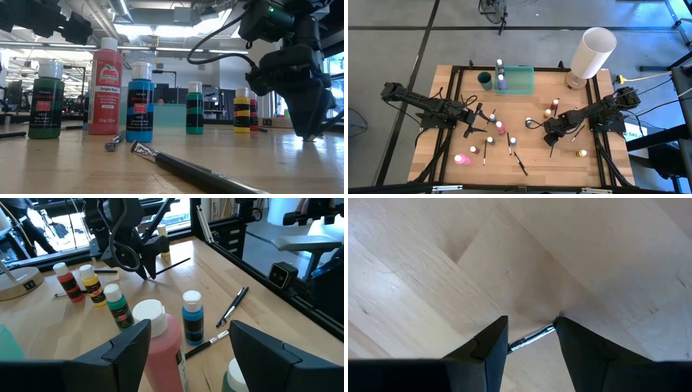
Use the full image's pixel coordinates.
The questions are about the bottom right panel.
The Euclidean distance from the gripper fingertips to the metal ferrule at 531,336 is 1 cm.
